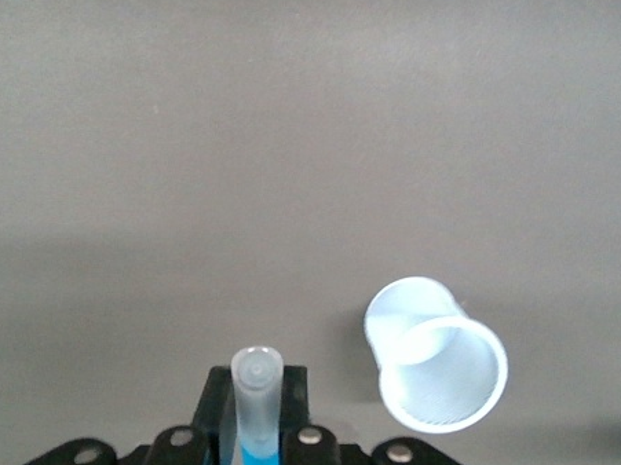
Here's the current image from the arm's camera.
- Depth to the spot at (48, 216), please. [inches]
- The range from the camera to the spot at (48, 216) is 16.7 in.
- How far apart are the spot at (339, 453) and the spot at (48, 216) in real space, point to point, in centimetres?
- The Euclidean distance from the spot at (339, 453) to the spot at (48, 216) measures 38.2 cm.
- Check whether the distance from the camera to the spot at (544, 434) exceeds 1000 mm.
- no
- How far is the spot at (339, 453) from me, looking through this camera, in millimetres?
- The depth of the spot at (339, 453) is 117 mm.
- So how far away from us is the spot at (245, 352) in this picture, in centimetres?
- The estimated depth of the spot at (245, 352) from the camera is 14.9 cm.
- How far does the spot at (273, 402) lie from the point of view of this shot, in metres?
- The depth of the spot at (273, 402) is 0.146 m.
